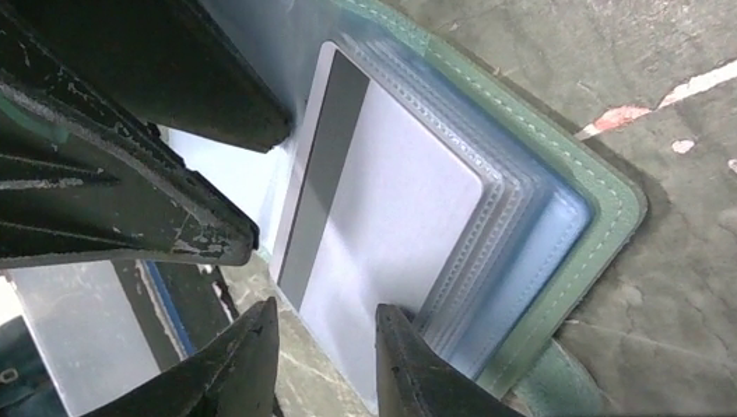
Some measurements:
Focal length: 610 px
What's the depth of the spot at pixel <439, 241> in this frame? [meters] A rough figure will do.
0.13
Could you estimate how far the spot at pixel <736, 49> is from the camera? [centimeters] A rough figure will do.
10
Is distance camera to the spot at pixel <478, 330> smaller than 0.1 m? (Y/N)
N
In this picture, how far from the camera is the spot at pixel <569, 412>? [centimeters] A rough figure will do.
14
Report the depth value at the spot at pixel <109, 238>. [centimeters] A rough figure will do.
14
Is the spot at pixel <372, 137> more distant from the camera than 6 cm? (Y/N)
Y
